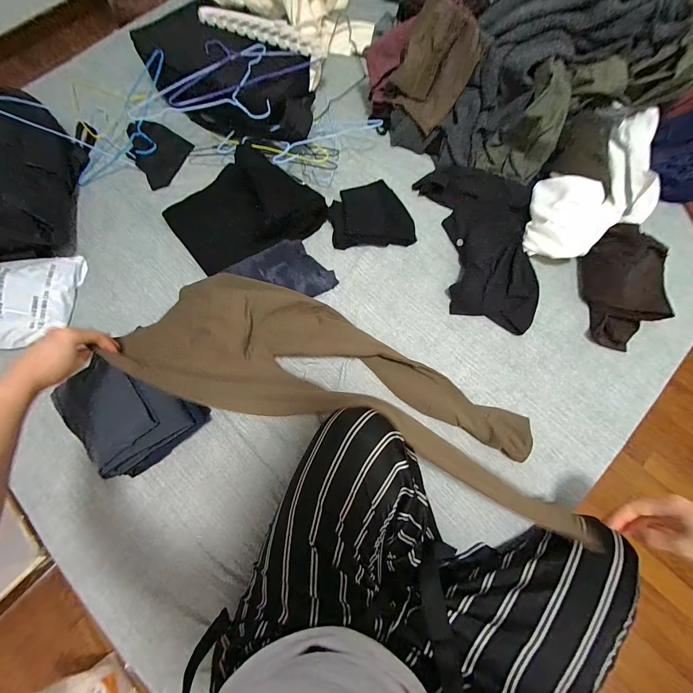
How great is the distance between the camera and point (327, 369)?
592 millimetres

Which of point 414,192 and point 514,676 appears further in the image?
point 414,192

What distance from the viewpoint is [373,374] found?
588 mm

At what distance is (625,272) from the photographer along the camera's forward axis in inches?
22.26

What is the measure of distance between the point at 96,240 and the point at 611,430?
3.900 feet

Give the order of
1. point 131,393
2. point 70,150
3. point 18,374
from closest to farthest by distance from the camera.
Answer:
point 18,374 < point 131,393 < point 70,150

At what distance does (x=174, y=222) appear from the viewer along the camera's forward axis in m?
0.689

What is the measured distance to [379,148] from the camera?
2.503 ft

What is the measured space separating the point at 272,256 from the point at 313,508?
0.479m

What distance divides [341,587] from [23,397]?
1.507 feet

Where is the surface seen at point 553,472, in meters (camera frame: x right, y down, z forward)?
(0.368, 0.224, 0.520)

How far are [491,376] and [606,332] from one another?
0.239 meters

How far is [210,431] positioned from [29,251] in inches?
22.11

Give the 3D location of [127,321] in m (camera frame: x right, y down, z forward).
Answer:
(-0.479, -0.055, 0.642)

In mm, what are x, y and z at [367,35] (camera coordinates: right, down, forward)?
(63, -919, 868)

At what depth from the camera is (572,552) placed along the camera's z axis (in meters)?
0.416

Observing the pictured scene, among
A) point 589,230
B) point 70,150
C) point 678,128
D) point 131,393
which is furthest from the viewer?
point 70,150

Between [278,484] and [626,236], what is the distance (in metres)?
0.799

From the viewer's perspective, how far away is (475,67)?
0.605 meters

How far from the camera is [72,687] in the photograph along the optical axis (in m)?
0.724

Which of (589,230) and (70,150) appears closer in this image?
(589,230)

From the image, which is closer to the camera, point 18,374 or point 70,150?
point 18,374

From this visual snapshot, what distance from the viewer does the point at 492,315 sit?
604mm
